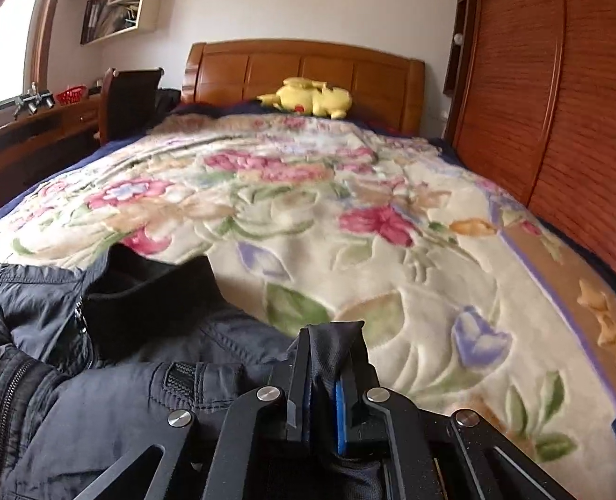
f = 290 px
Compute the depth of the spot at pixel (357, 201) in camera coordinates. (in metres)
around 0.573 metres
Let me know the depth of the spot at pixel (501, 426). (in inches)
around 7.0 inches
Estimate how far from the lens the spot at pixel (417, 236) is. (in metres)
around 0.464 metres
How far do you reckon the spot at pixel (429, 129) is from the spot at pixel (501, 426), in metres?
around 1.756 metres
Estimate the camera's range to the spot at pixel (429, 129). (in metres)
around 1.573 metres
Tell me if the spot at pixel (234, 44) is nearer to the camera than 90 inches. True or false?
true
